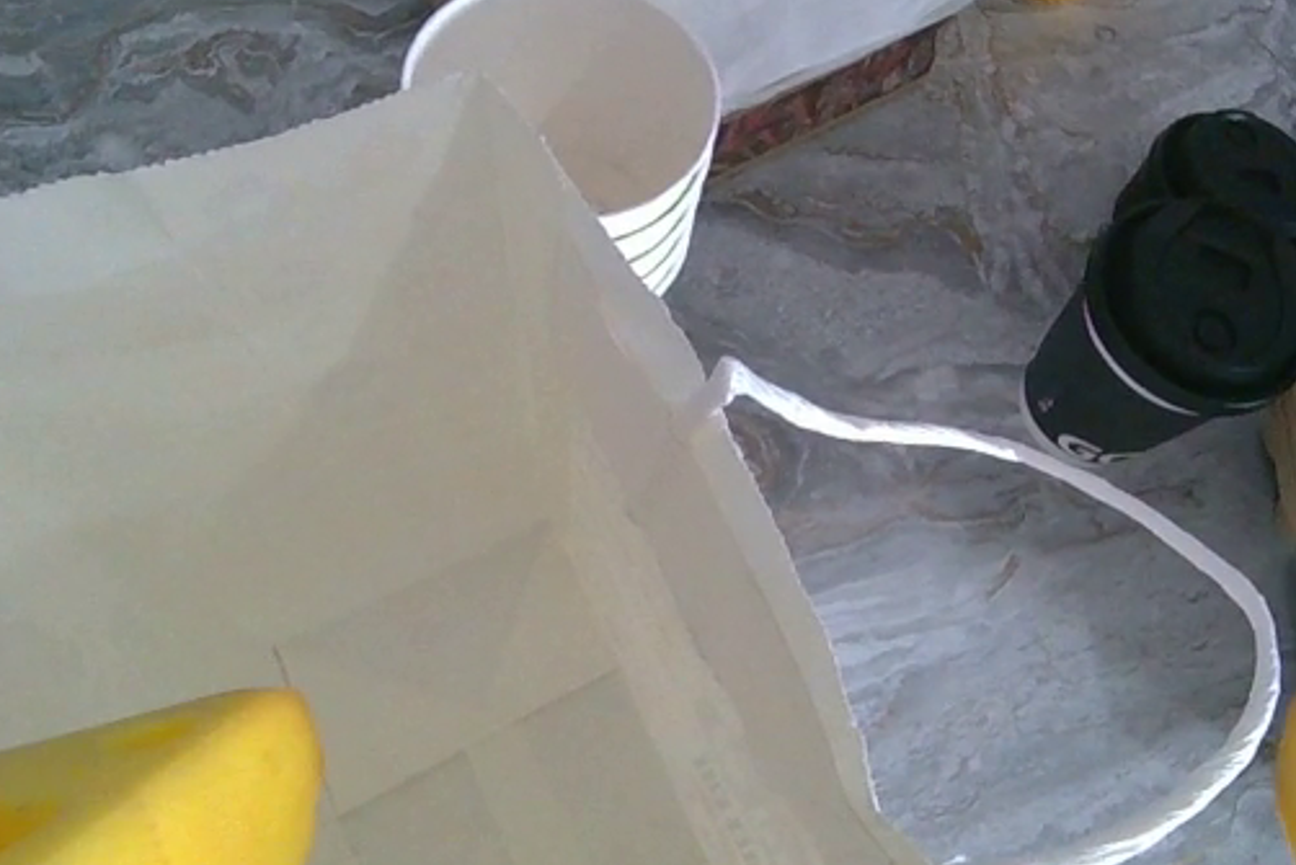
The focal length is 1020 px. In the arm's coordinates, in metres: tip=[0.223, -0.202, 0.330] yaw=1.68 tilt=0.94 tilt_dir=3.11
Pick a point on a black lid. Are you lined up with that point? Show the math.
Black lid: pixel (1178, 321)
Spot straight below the gripper: (634, 861)
Gap right in the picture ≈ 0.175 m
Gap up in the picture ≈ 0.171 m
Picture right, in the arm's axes = (cos(yaw), sin(yaw)) = (cos(1.68), sin(1.68)) = (-0.109, 0.994)
Picture up, in the arm's axes = (-sin(yaw), cos(yaw)) = (-0.994, -0.109)
Move = gap right × picture right + gap up × picture up = 0.175 × (-0.109, 0.994) + 0.171 × (-0.994, -0.109) = (-0.189, 0.155) m
Target = tip + move = (0.223, -0.202) + (-0.189, 0.155) = (0.034, -0.047) m
Distance to move = √((-0.189)² + 0.155²) = 0.244 m
Lined up (within 0.02 m)? 0.244 ≥ 0.02, so no
